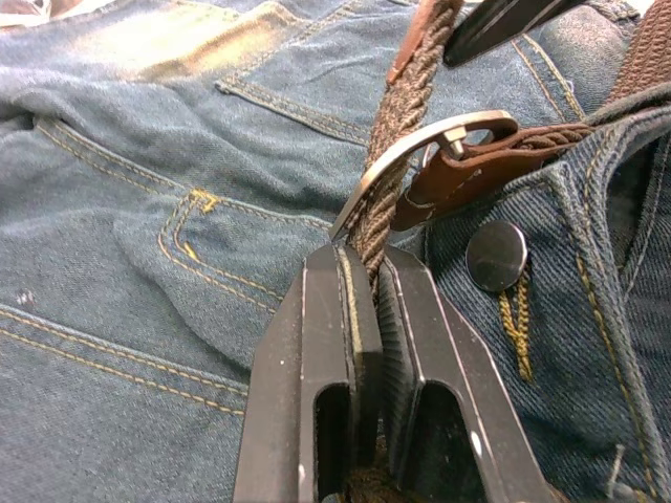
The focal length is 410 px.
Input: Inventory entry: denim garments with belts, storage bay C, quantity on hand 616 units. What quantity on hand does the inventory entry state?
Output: 616 units
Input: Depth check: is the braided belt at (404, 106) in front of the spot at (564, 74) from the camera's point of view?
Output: Yes
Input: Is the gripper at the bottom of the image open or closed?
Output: Closed or nearly closed
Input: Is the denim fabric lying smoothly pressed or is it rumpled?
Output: Rumpled
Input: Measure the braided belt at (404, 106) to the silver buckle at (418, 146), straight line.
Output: 0.01 metres
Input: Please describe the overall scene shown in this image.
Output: Dark gripper fingers are positioned over blue denim clothing with yellowish stitching. A brown braided belt with a metal buckle and leather parts runs across the garment, and a round metal button is visible to the right. A paler, warm-toned patch of the denim appears near the top left.
